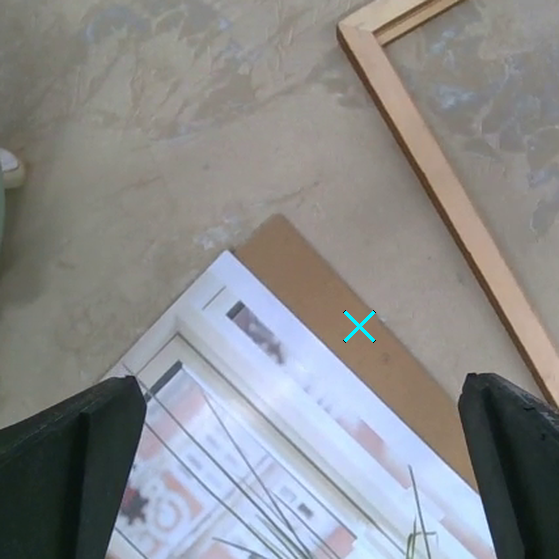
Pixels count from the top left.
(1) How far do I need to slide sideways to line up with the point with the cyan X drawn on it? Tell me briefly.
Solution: Approximately 0.02 meters to the right.
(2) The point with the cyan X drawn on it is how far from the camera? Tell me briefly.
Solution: Roughly 0.33 meters.
